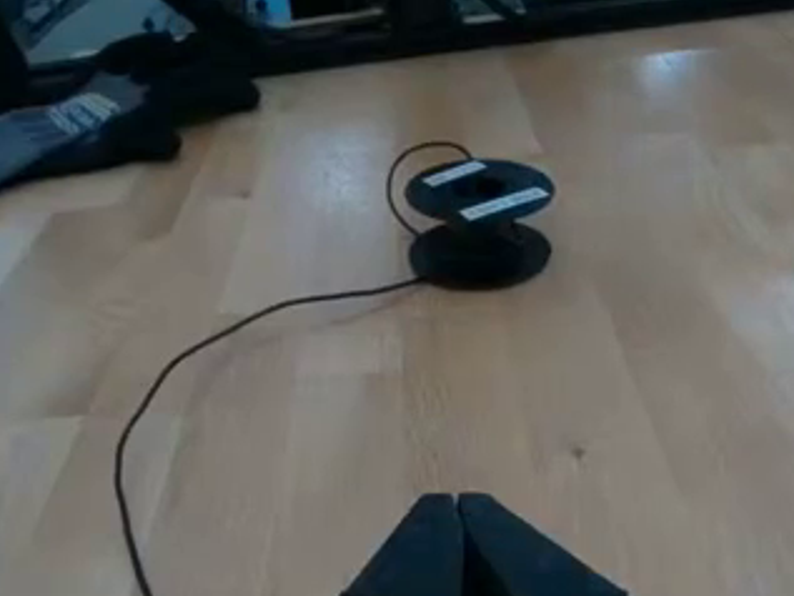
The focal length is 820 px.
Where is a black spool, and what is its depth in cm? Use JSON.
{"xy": [479, 254], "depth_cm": 36.9}
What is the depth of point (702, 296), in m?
0.34
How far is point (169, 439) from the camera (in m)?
0.31
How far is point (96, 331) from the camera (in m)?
0.38
